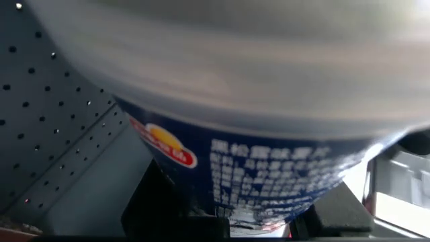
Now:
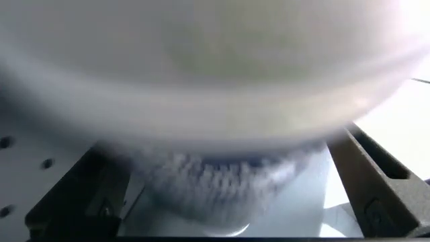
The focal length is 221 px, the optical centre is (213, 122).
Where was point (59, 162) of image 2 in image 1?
[66, 105]
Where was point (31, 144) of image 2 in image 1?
[56, 92]
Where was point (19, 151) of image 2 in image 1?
[51, 94]
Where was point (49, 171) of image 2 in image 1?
[61, 108]
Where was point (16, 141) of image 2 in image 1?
[51, 89]
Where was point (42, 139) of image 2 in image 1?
[61, 91]
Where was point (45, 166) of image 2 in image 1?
[60, 104]
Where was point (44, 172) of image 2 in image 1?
[59, 107]
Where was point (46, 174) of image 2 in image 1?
[59, 109]
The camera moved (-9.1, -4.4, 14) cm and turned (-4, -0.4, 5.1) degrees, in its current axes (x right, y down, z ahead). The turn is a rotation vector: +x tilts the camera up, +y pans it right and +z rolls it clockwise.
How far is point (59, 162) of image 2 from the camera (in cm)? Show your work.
In image 1: (66, 105)
Lens distortion: small
Corrected for the turn = (66, 105) rotated by (4, 0.4, -5.1) degrees = (66, 103)
Shift in y = 103 - 162 = -59 px
Pixels from centre = 103 - 122 = -19 px
Depth = (focal length × move down - pixels from centre × move ahead) / shift = (221 × (-4.4) - (-19) × 14) / (-59) = (-972.4 - (-266)) / (-59) = -706.4 / (-59) = 12.0 cm
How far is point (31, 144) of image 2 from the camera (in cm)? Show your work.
In image 1: (56, 92)
Lens distortion: small
Corrected for the turn = (56, 92) rotated by (4, 0.4, -5.1) degrees = (54, 90)
Shift in y = 90 - 144 = -54 px
Pixels from centre = 90 - 122 = -32 px
Depth = (focal length × move down - pixels from centre × move ahead) / shift = (221 × (-4.4) - (-32) × 14) / (-54) = (-972.4 - (-448)) / (-54) = -524.4 / (-54) = 9.7 cm
